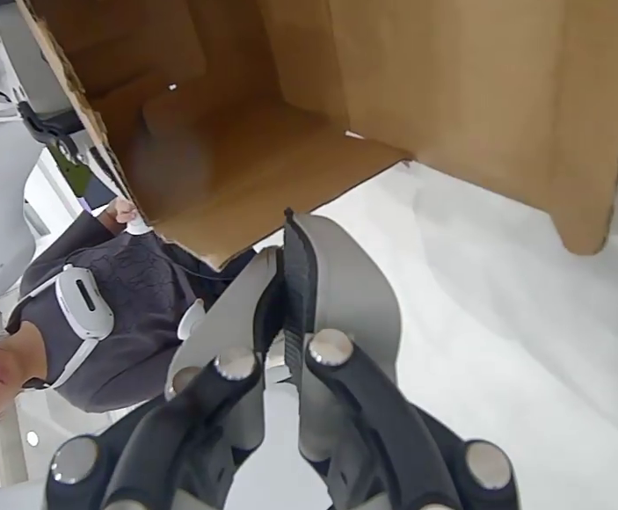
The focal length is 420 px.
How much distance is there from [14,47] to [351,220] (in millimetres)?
167

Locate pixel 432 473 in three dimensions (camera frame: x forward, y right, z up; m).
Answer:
(0.064, 0.019, -0.033)

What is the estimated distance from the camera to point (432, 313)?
0.564 ft

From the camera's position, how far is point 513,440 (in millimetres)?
165

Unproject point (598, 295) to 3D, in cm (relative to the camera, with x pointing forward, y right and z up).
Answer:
(9.4, 6.6, -0.9)

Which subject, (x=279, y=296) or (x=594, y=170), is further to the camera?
(x=279, y=296)

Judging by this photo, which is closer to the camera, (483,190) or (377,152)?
(483,190)

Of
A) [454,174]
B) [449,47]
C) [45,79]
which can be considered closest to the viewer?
[449,47]

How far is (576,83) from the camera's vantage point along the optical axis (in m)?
0.08

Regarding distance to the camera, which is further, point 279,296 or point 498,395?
point 498,395

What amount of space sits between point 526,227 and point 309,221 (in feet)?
0.18

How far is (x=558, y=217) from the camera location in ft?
0.31

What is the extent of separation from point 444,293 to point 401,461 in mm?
97

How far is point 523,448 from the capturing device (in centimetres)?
16.1

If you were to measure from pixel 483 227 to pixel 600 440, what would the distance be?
7.1cm

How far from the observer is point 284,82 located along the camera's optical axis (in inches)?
6.90

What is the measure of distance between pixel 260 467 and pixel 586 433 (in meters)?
0.37

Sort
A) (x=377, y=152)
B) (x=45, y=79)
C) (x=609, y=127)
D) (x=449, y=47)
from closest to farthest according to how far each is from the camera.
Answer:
(x=609, y=127) < (x=449, y=47) < (x=377, y=152) < (x=45, y=79)

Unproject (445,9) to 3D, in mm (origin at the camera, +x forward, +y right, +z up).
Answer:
(93, 31, 57)

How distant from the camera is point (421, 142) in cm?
12.3

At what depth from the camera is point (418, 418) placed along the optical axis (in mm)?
72

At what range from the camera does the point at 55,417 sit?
4495 mm

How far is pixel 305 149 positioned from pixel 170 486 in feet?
0.39
